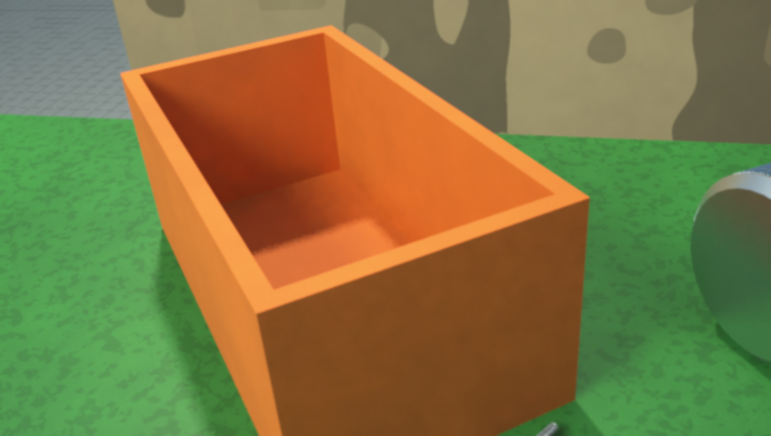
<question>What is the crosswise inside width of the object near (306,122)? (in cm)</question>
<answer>8</answer>
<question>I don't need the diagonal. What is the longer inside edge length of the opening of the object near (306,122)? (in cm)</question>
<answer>17</answer>
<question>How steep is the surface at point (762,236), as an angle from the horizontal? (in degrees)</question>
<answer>90</answer>
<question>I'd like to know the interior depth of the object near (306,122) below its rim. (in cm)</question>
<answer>7</answer>
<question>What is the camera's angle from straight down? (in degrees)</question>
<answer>58</answer>
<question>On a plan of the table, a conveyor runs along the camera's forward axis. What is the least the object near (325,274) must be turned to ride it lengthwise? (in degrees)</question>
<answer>23</answer>
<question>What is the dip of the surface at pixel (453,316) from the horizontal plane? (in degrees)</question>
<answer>90</answer>
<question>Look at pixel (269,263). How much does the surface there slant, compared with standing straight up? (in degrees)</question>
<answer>90</answer>
